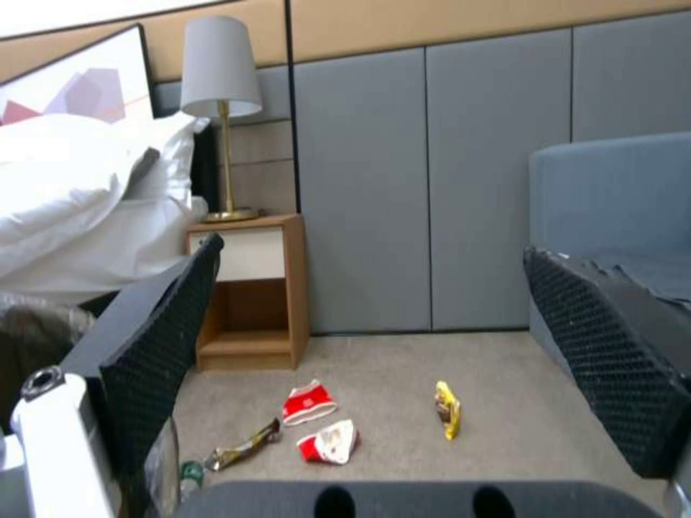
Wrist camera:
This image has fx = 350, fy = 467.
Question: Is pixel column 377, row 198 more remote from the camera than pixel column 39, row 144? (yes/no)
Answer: Yes.

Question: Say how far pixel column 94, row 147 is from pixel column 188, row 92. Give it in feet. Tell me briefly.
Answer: About 1.2 ft apart.

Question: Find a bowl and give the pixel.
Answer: I don't see the bowl anywhere in the frame.

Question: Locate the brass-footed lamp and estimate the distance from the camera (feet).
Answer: column 221, row 107, 4.4 ft

